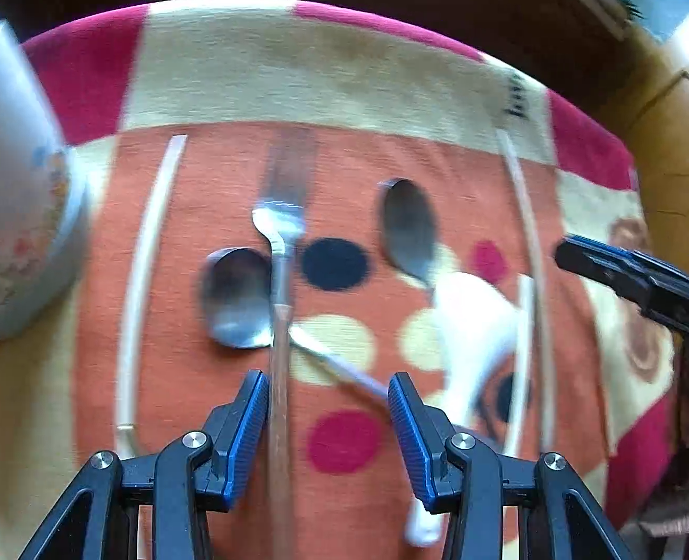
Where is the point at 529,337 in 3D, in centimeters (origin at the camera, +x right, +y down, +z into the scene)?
(11.4, 3.3, 17.2)

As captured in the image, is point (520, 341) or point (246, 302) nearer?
point (246, 302)

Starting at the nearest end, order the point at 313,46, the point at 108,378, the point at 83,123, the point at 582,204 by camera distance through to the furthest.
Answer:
the point at 108,378, the point at 83,123, the point at 313,46, the point at 582,204

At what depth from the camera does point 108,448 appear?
0.290 ft

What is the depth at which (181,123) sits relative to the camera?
0.480ft

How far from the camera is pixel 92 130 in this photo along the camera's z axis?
0.418 ft

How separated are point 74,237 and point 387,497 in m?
0.181

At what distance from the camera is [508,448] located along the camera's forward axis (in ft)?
0.457

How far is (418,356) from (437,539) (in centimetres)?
8.8

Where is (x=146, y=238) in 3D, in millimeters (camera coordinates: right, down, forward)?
(-88, -20, 124)

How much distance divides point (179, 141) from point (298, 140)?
6.5cm

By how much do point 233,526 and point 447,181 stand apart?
21.6cm

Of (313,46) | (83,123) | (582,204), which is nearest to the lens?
(83,123)

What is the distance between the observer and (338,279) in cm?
14.7

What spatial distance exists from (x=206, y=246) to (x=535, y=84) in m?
0.312

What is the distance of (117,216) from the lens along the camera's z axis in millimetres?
124

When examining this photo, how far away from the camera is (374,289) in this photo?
0.151 m

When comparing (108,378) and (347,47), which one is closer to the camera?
(108,378)

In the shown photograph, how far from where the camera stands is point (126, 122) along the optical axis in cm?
13.5

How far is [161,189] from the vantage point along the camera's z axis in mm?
134

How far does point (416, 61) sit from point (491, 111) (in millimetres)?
72

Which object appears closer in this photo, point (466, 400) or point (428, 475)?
point (428, 475)

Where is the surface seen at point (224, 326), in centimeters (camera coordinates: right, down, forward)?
(-4.6, 1.8, 11.8)
